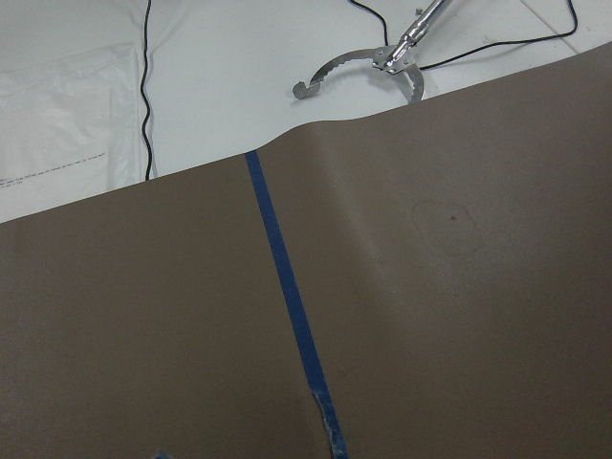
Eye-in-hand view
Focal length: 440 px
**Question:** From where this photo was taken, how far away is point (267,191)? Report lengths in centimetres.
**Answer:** Close to 33.7 cm.

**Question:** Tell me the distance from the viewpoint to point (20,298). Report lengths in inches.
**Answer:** Somewhere near 12.3 in.

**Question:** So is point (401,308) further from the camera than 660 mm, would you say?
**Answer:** No.

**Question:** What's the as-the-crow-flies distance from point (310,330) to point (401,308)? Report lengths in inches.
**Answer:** I'd say 2.3 in.

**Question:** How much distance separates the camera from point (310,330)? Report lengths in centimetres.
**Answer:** It's roughly 27.4 cm from the lens.

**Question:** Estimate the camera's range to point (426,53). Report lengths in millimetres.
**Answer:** 568 mm or so.

